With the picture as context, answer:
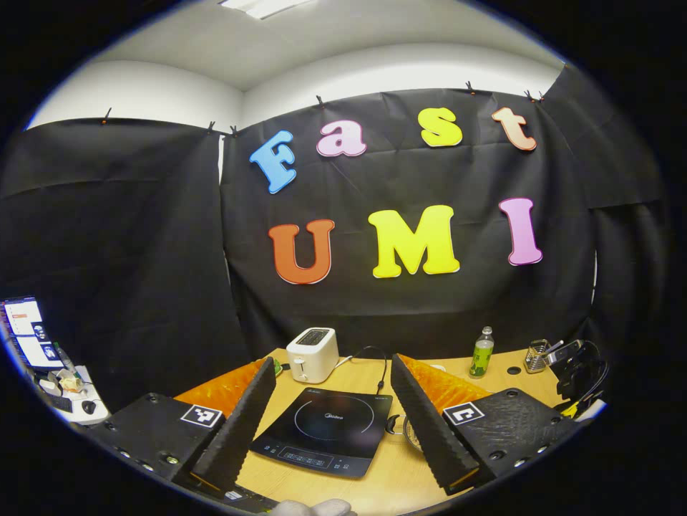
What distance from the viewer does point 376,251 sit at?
0.893 meters

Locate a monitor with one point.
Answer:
(26, 333)

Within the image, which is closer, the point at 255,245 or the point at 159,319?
the point at 159,319

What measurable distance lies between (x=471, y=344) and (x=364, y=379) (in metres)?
0.487

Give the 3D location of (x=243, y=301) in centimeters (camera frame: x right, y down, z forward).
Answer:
(-50.9, 25.1, 107.2)

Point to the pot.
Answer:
(408, 433)

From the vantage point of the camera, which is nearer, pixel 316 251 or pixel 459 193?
pixel 459 193

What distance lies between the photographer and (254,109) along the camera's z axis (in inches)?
53.23

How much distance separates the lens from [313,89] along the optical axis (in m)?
1.196

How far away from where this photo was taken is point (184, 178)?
2.899ft

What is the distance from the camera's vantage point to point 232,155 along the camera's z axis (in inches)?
41.60

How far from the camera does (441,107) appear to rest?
745 mm

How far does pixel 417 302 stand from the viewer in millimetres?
855

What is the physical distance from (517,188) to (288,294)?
1131mm

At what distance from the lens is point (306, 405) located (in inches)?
19.25

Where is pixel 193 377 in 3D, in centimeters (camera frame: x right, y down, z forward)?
(-70.7, 64.3, 77.4)

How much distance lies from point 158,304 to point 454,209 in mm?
1298

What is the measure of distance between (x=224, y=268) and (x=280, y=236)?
1.177 feet

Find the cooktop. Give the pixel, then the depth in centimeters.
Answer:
(328, 429), 38.8 centimeters
